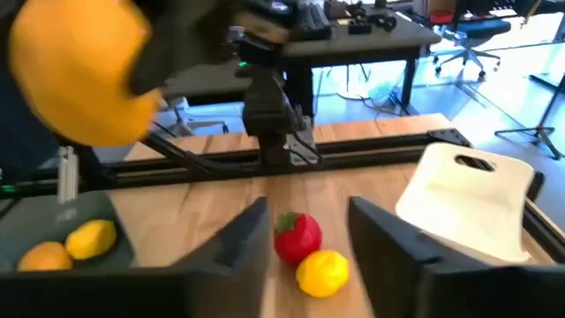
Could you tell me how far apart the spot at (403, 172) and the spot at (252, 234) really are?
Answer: 51.5 cm
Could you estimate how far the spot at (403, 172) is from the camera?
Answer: 53.5 cm
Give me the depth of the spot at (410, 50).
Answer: 77.2 cm
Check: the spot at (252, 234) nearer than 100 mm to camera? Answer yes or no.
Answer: Yes
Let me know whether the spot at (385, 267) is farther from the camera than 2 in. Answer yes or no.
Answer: Yes
